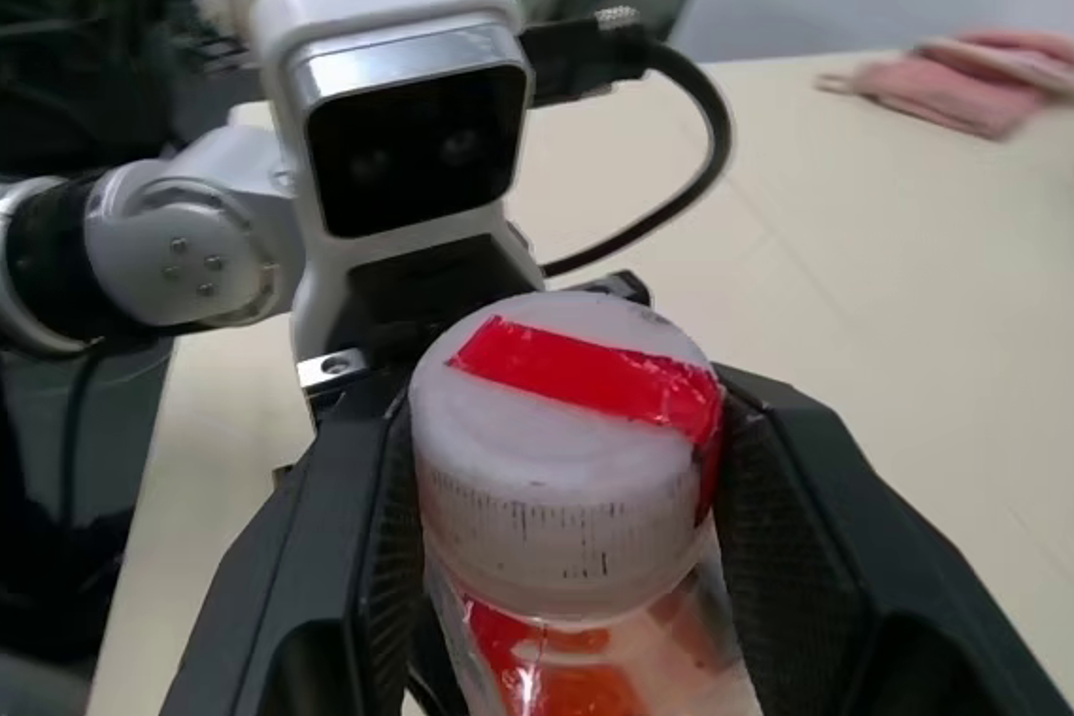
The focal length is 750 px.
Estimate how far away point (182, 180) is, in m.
0.23
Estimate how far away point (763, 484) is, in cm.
7.6
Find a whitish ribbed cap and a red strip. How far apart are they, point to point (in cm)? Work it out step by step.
Whitish ribbed cap: pixel (555, 505), depth ≈ 7.6 cm
Red strip: pixel (631, 386), depth ≈ 8.3 cm
Offset across the image ≈ 1.5 cm
Depth offset = 8.3 − 7.6 = 0.7 cm
Distance = √(offset across the image² + depth offset²) = √(1.5² + 0.7²) = 1.7 cm
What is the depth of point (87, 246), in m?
0.24
